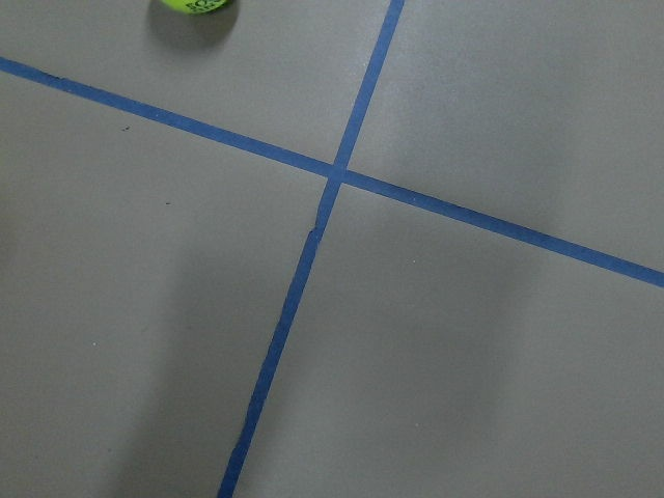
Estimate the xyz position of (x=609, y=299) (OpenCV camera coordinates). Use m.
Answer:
(0.192, 0.036, 0.334)

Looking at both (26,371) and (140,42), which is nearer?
(26,371)

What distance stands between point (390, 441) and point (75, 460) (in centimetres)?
21.9

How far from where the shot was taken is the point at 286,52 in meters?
0.357

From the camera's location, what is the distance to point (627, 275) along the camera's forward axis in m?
0.335

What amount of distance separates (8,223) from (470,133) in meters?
0.343

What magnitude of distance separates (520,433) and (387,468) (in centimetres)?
9.3

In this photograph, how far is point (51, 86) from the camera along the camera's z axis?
360 mm

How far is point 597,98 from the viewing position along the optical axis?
34.8 centimetres

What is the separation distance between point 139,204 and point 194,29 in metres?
0.139

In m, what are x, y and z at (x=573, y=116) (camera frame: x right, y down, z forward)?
(0.174, -0.095, 0.347)

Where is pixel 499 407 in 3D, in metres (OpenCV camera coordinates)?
(0.114, 0.109, 0.328)

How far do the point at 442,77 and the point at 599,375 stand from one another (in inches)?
9.34

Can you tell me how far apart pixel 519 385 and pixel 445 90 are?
21.6cm

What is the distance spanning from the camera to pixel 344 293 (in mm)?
339

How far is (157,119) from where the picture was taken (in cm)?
35.5

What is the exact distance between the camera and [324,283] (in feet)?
1.115

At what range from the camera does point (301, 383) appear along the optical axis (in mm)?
333

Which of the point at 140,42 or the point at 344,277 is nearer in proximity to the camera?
the point at 344,277

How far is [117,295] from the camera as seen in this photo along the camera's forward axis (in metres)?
0.343
